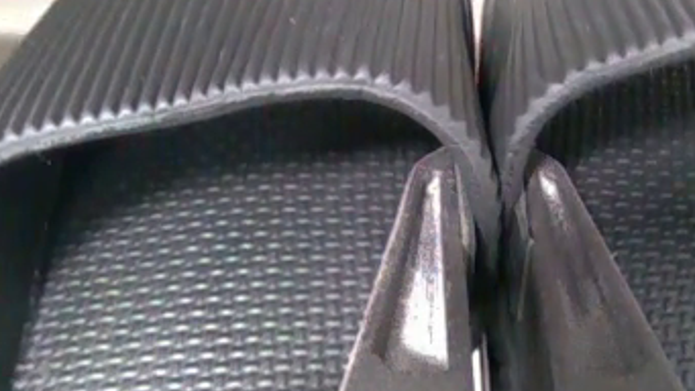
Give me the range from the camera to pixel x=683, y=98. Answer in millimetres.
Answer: Estimated at 137 millimetres.
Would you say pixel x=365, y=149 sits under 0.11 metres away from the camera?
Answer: Nope
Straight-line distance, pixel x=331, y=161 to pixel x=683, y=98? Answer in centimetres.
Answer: Roughly 7.8 centimetres in a straight line.
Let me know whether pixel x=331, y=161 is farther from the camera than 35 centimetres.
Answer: Nope
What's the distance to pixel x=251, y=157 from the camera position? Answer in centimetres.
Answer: I'd say 14.5 centimetres.
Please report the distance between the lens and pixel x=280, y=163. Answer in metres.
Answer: The depth is 0.144 metres.
